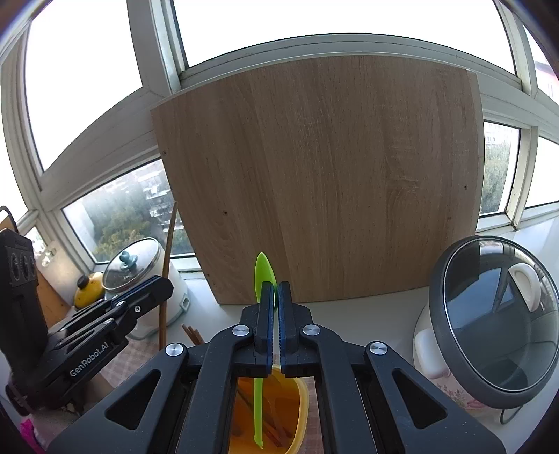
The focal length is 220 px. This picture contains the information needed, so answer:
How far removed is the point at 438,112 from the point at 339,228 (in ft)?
0.812

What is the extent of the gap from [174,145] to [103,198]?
401 millimetres

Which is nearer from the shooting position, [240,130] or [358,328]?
[240,130]

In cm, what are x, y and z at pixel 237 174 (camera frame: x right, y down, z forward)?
(-5.6, -8.5, 30.3)

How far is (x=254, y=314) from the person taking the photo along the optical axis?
94 millimetres

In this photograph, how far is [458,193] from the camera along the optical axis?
0.843 feet

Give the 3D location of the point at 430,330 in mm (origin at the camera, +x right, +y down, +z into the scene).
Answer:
(173, 110, 176)

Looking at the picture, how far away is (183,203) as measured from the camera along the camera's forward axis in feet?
1.108

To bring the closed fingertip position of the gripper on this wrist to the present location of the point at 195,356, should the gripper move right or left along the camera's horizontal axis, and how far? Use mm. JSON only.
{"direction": "left", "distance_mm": 32}

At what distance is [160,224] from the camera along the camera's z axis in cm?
52.2

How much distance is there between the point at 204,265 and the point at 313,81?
361 mm

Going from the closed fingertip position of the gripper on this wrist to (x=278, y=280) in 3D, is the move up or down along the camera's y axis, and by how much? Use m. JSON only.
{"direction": "down", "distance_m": 0.052}

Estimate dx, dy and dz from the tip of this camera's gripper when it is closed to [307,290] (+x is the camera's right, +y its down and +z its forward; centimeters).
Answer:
(5.8, 7.2, 25.9)

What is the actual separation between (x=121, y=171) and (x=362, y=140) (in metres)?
0.488

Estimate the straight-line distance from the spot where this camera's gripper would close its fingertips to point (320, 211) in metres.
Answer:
0.206

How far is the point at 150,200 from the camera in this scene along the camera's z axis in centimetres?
48.0

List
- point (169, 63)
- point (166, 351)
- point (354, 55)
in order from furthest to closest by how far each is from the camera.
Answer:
point (169, 63) → point (354, 55) → point (166, 351)

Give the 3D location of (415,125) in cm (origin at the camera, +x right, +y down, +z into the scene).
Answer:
(19.7, -15.1, 22.8)

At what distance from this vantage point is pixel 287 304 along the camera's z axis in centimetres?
9.8

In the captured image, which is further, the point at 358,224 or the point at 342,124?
the point at 358,224

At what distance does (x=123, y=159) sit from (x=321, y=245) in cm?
41.9

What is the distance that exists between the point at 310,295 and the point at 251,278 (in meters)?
0.116

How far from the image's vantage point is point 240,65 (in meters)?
0.276

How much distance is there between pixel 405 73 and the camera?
0.195 meters

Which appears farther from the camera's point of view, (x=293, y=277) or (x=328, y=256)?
(x=293, y=277)

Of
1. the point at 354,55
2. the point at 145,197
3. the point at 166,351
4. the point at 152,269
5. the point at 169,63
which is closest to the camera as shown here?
the point at 166,351

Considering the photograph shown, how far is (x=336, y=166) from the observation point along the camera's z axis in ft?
0.911
